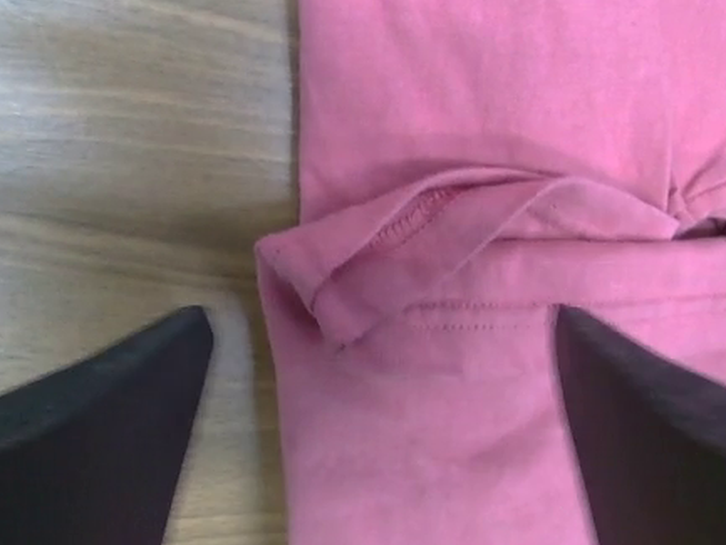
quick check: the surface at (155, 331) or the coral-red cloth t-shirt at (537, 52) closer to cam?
The surface at (155, 331).
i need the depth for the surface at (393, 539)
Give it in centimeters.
21.3 centimeters.
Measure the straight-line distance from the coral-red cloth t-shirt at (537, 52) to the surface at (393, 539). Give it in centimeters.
15.8 centimeters.
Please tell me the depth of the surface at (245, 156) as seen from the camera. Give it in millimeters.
171 millimeters.
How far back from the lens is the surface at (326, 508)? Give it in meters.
0.202 meters.
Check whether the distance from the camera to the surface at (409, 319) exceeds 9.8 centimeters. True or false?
True.
